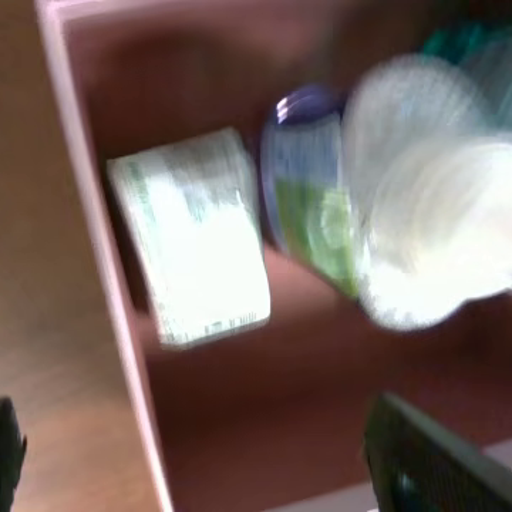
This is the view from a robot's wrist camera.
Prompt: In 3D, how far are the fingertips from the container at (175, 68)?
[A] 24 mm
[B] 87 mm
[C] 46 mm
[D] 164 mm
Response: D

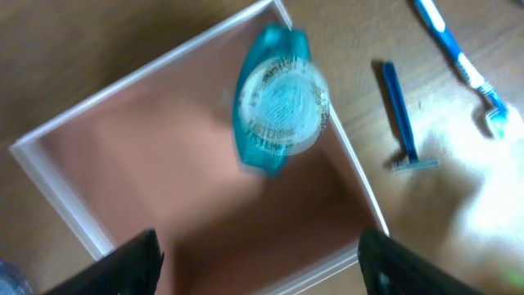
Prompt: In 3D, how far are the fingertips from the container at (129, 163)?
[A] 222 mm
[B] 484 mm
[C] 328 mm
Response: A

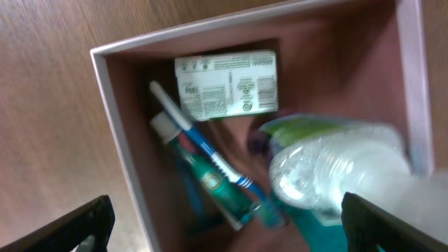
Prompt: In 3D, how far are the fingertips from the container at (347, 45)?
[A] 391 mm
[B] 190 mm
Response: B

